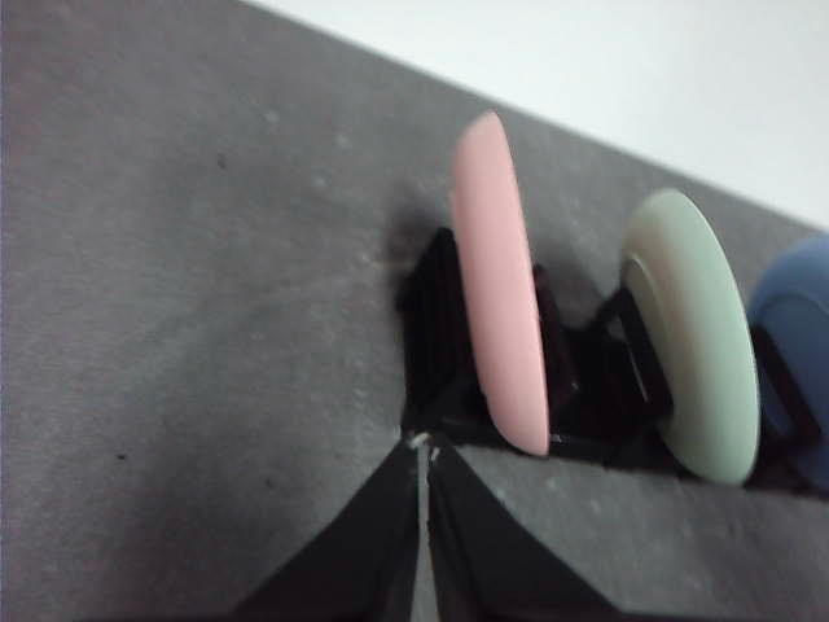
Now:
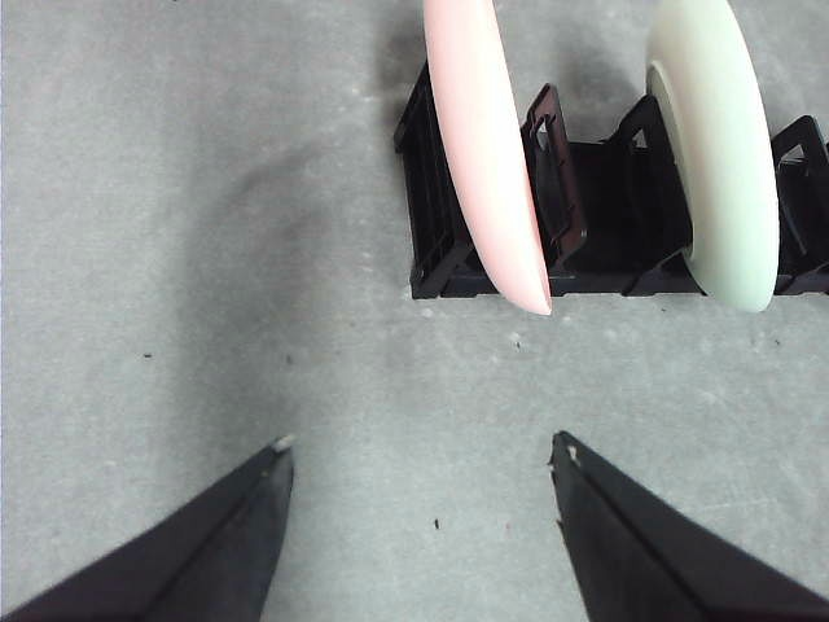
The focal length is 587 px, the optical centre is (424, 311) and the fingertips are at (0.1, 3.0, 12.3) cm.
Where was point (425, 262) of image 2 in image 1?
[420, 401]
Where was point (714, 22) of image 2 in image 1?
[691, 226]
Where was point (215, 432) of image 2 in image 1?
[175, 550]
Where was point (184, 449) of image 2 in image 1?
[137, 564]
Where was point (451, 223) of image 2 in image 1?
[454, 356]
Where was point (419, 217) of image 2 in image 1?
[416, 363]
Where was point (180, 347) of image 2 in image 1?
[157, 454]
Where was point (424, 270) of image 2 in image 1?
[418, 407]
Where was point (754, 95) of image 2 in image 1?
[733, 285]
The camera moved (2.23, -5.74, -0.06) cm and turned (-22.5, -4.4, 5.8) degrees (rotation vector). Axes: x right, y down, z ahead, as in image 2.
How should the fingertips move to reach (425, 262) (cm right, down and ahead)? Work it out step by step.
Same point in image 1: (420, 401)
Lens distortion: small
With the camera's turn undone = (420, 401) rotated by (22.5, 4.4, -5.8) degrees = (463, 165)
Disparity in y = 165 − 262 = -97 px
Pixels from centre = 165 − 311 = -146 px
Depth = (focal length × move down − pixels from centre × move ahead) / disparity = (587 × (-5.74) − (-146) × (-0.06)) / (-97) = (-3369.38 − 8.76) / (-97) = -3378.14 / (-97) = 34.8 cm
Right of the camera = (x − centre x) × depth / focal length = (425 − 424) × 34.8 / 587 = 0.1 cm
Down from the camera = (y − centre y) × depth / focal length = (262 − 311) × 34.8 / 587 = -2.9 cm
From the fingertips = (right, down, depth) − fingertips = (0.1, -2.9, 34.8) − (0.1, 3.0, 12.3) = (0.0, -5.9, 22.5) cm
Between the fingers? no
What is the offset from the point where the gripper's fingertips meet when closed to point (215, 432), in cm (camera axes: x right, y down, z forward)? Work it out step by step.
Same point in image 1: (175, 550)
Lens distortion: small
With the camera's turn undone = (175, 550) rotated by (22.5, 4.4, -5.8) degrees = (256, 324)
Disparity in y = 324 − 432 = -108 px
Pixels from centre = 324 − 311 = 13 px
Depth = (focal length × move down − pixels from centre × move ahead) / disparity = (587 × (-5.74) − 13 × (-0.06)) / (-108) = (-3369.38 − (-0.78)) / (-108) = -3368.6 / (-108) = 31.2 cm
Right of the camera = (x − centre x) × depth / focal length = (215 − 424) × 31.2 / 587 = -11.1 cm
Down from the camera = (y − centre y) × depth / focal length = (432 − 311) × 31.2 / 587 = 6.4 cm
From the fingertips = (right, down, depth) − fingertips = (-11.1, 6.4, 31.2) − (0.1, 3.0, 12.3) = (-11.2, 3.4, 18.9) cm
Between the fingers? no
